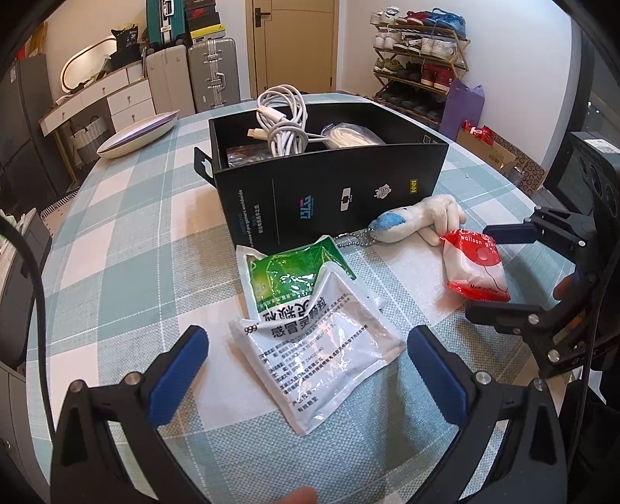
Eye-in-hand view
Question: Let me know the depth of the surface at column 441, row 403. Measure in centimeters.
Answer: 7.0

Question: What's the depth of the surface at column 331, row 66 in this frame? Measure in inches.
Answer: 76.5

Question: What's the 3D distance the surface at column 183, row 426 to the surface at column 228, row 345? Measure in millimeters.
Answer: 58

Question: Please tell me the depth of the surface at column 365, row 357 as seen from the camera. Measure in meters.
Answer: 0.118

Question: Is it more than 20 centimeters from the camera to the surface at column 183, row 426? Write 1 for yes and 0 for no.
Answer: 0

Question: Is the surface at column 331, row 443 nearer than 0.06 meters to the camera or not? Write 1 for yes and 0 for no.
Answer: 0

